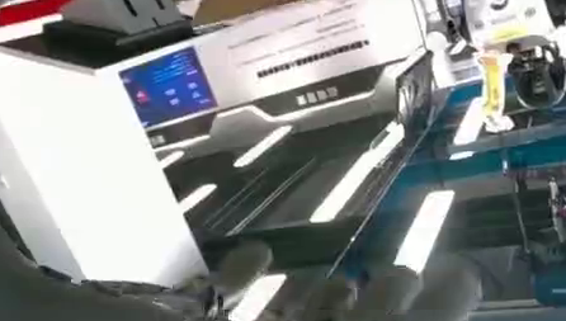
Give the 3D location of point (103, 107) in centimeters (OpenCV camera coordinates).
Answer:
(-122.5, -36.2, 394.2)

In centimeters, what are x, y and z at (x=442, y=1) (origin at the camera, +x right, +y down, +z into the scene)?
(57.9, -57.3, 197.1)

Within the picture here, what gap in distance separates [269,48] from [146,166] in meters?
5.123

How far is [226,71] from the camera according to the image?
9.292 meters

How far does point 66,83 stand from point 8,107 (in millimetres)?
440

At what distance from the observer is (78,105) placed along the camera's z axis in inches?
149.39

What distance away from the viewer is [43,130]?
3570 mm

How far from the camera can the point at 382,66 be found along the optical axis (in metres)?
8.208

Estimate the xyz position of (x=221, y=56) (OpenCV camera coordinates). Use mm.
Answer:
(-977, -1690, 9226)

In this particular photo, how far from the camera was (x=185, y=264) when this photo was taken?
4.209 metres

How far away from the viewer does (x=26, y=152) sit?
11.336 feet

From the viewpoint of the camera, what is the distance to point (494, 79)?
1.879 m

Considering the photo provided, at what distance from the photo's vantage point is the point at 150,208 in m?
4.069

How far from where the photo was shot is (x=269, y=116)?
29.709 ft

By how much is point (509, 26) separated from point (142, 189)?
2.952 m
